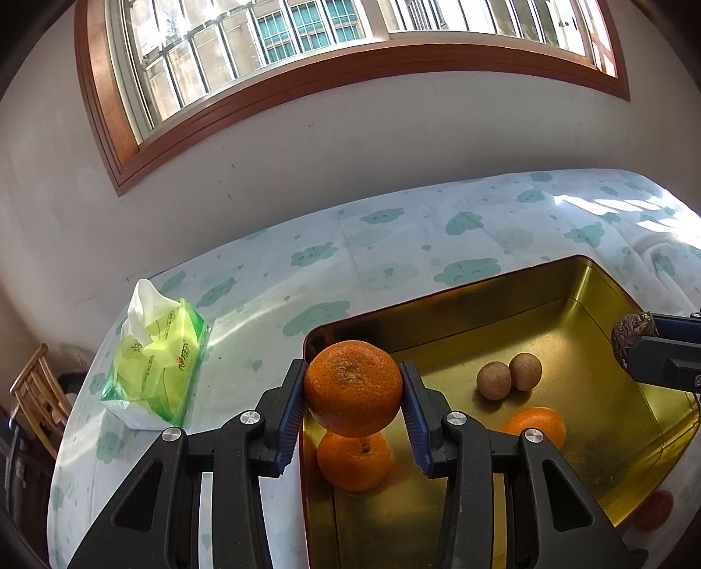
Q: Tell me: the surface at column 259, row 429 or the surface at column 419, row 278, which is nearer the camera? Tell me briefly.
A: Should be the surface at column 259, row 429.
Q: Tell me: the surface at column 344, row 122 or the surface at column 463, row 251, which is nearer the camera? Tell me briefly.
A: Should be the surface at column 463, row 251.
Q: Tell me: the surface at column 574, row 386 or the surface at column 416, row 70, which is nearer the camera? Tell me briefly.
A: Should be the surface at column 574, row 386.
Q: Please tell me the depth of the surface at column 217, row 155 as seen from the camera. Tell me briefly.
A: Depth: 48.4 centimetres.
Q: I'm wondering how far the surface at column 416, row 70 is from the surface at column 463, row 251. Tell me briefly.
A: It's about 40.5 centimetres.
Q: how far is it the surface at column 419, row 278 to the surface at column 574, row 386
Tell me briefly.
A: About 17.8 centimetres apart.
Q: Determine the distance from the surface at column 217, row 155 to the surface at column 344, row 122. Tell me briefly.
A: Just about 28.7 centimetres.
